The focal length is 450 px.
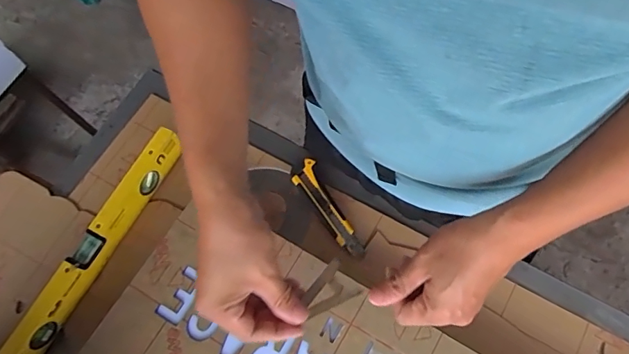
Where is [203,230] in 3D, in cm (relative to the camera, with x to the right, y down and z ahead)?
(-8.6, 4.2, 36.2)

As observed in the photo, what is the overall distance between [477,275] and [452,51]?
182 millimetres

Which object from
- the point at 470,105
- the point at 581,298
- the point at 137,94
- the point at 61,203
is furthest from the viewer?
the point at 137,94

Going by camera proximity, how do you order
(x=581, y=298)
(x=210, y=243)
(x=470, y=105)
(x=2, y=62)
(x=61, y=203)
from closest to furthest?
(x=470, y=105) → (x=210, y=243) → (x=581, y=298) → (x=61, y=203) → (x=2, y=62)

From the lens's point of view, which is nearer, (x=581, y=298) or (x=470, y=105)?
(x=470, y=105)

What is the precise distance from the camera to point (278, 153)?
2.229 ft

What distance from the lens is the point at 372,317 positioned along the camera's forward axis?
0.538 metres

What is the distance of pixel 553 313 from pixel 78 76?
1.754 meters

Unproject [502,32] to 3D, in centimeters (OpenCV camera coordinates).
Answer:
(11.1, -8.5, 26.5)

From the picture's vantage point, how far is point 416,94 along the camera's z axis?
308 millimetres

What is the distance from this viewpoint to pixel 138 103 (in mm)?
747

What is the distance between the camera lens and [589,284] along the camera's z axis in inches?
49.90

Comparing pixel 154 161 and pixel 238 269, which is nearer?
pixel 238 269

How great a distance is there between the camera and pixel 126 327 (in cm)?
56.2

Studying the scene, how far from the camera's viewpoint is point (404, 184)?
50.3cm

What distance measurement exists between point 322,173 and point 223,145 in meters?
0.289

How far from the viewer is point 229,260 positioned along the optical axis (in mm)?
362

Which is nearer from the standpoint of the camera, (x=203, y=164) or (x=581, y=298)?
(x=203, y=164)

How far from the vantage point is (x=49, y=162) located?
5.381 feet

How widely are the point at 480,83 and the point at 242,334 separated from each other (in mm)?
272

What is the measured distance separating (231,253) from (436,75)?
20.4cm

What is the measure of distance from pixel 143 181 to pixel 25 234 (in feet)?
0.642

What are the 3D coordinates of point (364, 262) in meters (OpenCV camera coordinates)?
(0.068, 0.114, 0.598)
